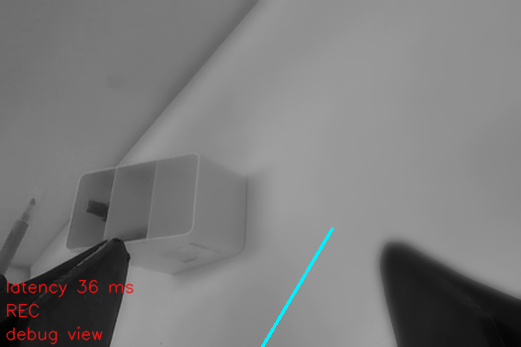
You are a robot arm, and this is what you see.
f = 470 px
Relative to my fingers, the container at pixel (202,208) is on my left.
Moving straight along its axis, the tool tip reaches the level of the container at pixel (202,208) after 212mm.
